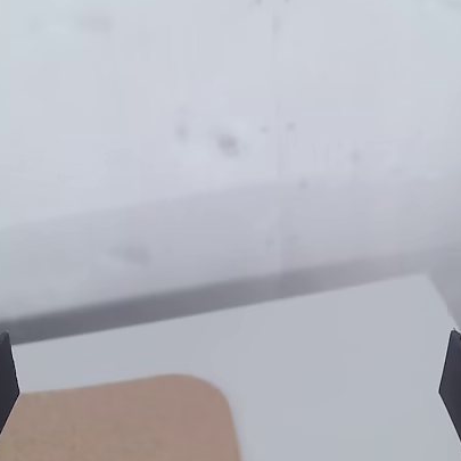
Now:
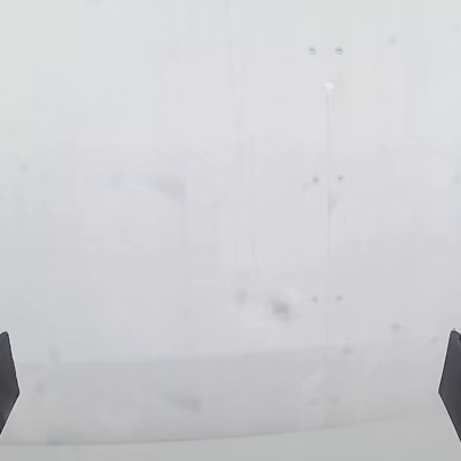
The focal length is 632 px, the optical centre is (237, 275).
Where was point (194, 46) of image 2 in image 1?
out of view
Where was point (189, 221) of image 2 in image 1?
[118, 63]
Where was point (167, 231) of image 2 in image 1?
[95, 77]
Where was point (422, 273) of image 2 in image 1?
[380, 102]
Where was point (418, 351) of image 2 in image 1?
[379, 183]
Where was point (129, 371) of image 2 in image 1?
[67, 229]
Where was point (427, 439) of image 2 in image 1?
[405, 306]
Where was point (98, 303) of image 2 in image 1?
[27, 162]
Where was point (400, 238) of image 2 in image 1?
[353, 65]
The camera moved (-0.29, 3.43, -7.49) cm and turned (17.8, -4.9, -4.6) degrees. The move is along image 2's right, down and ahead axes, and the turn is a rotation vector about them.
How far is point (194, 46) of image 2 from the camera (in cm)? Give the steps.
Same point in image 1: out of view, so can't triangulate
Depth by eye: about 66.6 cm
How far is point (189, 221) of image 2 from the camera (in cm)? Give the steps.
Same point in image 1: (118, 63)
Lens distortion: too large to triangulate
Depth by eye: about 74.2 cm
